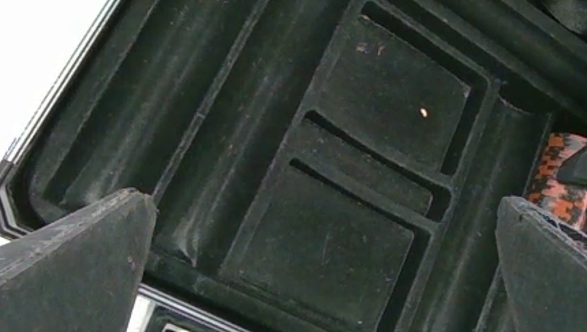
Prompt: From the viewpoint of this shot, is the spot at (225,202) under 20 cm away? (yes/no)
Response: no

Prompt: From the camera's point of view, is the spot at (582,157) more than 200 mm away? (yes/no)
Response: yes

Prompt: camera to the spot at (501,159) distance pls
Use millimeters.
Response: 369 mm

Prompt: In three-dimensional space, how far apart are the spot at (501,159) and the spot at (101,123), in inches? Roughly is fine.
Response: 9 in

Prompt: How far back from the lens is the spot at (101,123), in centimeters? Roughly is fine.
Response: 28 cm

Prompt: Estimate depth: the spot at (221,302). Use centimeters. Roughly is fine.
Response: 28 cm

